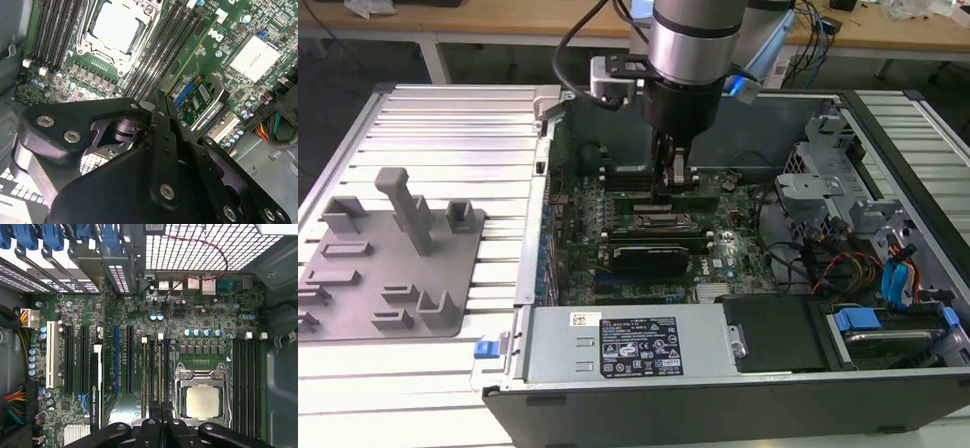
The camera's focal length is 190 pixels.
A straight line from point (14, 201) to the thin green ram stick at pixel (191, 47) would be 238 millimetres long.
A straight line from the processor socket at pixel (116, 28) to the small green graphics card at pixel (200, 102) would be 124 millimetres long.
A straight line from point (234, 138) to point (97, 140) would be 245 millimetres long.
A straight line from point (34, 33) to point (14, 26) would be 21 millimetres long.
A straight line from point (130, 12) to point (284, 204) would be 264 millimetres long.
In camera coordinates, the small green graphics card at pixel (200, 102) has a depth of 200 millimetres.
